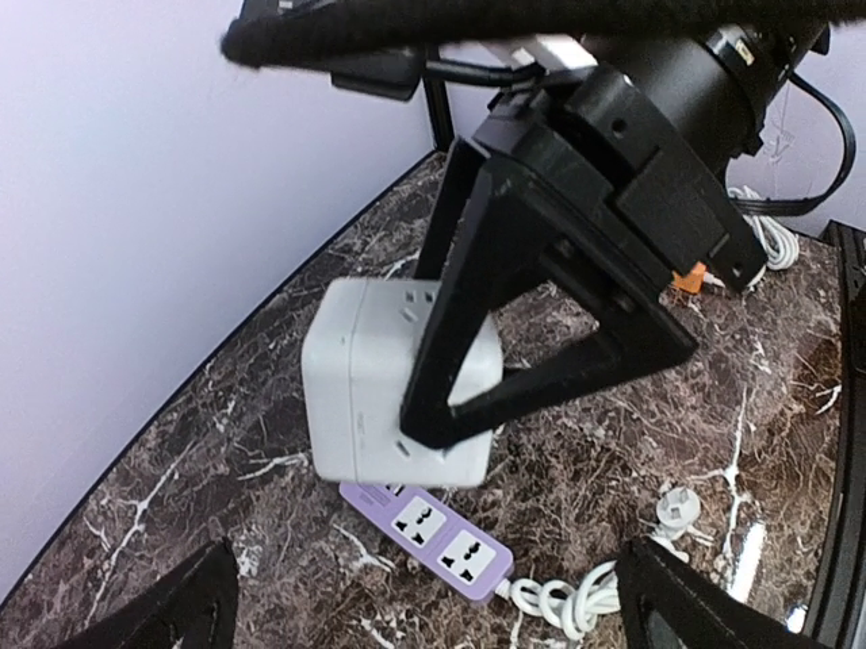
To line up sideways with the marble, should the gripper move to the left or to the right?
Right
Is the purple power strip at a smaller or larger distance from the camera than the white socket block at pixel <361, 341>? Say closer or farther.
Farther
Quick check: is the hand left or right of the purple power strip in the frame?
Left
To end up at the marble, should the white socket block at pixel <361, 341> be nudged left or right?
Right
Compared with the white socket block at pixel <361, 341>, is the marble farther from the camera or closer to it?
Farther
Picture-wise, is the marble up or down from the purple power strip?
Up
